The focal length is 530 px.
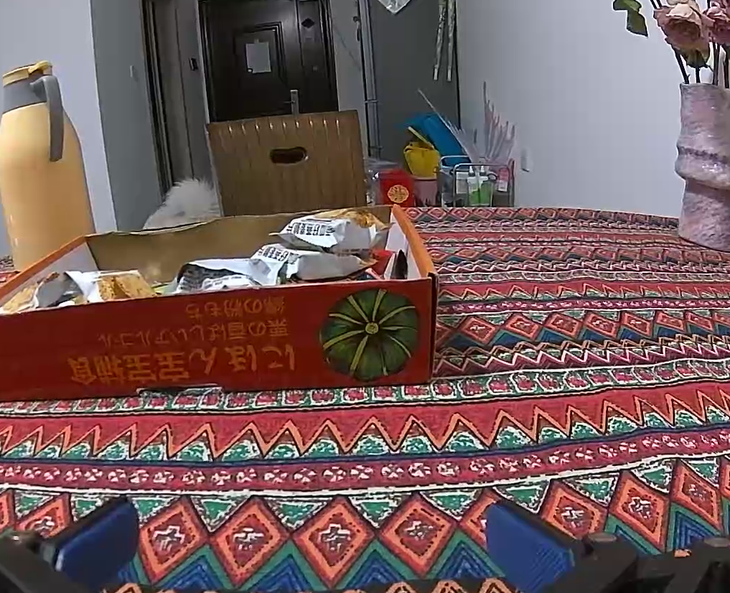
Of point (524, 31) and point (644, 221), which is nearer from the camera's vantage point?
point (644, 221)

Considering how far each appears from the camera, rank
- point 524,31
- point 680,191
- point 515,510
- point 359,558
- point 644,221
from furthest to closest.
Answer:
1. point 524,31
2. point 680,191
3. point 644,221
4. point 359,558
5. point 515,510

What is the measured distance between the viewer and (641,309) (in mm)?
435

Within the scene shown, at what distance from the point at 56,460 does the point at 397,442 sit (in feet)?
0.63

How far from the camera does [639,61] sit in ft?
3.41

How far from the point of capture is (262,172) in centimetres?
129.0

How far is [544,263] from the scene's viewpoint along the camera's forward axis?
563 millimetres

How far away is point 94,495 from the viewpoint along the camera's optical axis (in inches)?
8.96

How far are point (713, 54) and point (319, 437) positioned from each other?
71.2 centimetres

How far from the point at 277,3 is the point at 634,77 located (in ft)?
13.49

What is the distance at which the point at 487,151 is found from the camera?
8.137 feet

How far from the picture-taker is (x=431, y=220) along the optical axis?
764 mm

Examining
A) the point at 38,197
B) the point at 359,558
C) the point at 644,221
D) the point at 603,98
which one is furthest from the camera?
the point at 603,98

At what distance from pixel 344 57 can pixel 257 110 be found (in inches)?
36.85

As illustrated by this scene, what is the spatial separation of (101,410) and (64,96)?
9.428 feet

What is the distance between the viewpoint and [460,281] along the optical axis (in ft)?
1.66

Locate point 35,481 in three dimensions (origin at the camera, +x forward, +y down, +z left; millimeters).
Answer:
(234, 95, 177)

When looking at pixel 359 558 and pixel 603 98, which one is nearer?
pixel 359 558

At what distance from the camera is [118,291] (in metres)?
0.35

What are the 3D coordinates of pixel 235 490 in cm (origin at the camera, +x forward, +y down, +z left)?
(23.4, 9.0, 6.1)

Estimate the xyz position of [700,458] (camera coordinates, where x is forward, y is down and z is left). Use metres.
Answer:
(0.236, 0.078, -0.183)

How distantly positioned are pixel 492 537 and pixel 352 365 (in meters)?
0.20
